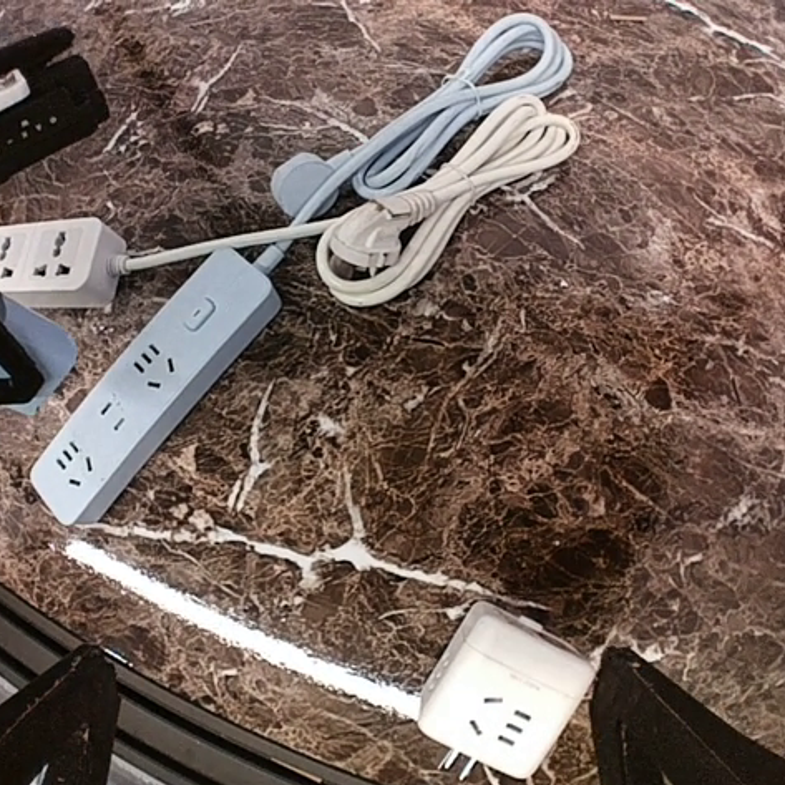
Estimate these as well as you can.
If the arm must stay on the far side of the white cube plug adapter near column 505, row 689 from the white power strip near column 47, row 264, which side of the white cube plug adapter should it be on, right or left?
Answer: right
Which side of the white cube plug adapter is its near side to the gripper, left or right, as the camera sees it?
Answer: left
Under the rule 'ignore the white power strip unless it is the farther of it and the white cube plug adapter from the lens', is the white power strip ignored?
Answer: no
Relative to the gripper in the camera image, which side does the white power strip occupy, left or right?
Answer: left
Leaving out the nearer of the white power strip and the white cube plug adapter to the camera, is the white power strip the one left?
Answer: yes
